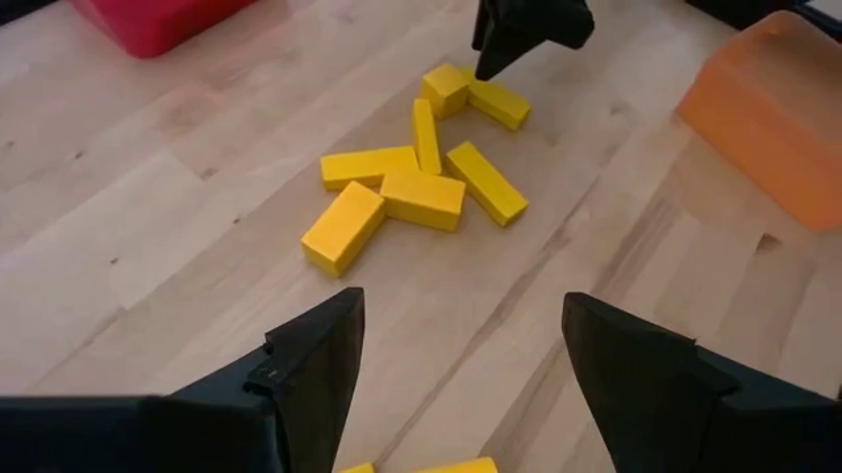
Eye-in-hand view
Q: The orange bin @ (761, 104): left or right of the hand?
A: right
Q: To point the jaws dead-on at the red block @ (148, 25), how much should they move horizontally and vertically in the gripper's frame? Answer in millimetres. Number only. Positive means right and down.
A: -244, -105
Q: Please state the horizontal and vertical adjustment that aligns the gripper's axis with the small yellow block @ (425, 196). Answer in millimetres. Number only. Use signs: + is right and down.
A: -10, 20
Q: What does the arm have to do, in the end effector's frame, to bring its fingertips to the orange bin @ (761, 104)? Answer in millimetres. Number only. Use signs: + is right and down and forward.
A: 272, -43, 277
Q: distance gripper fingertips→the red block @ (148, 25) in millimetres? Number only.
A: 399
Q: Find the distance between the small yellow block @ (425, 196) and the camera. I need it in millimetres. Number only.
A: 311
